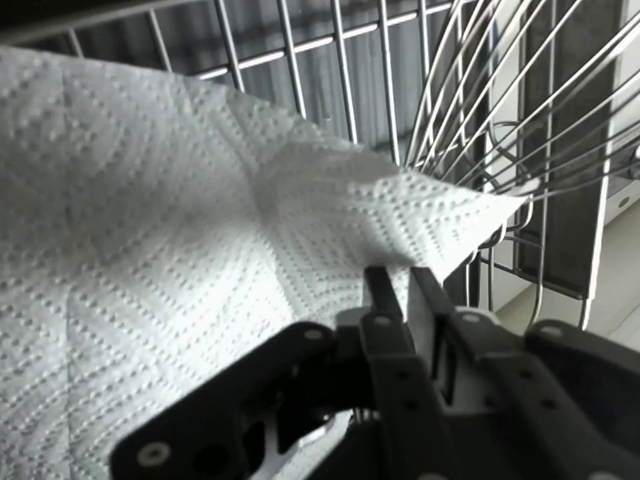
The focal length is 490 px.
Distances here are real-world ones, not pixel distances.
Can you estimate how far the spot at pixel (624, 261) is from the spot at pixel (501, 414)? Answer in a sentence.
I'd say 22.0 inches.
Compare the depth of the spot at pixel (255, 211) and the spot at pixel (211, 44). Which is farther? Tell me briefly.
Probably the spot at pixel (211, 44).
Depth to the spot at pixel (481, 156), please. Tell me briefly.
Roughly 13.3 inches from the viewpoint.
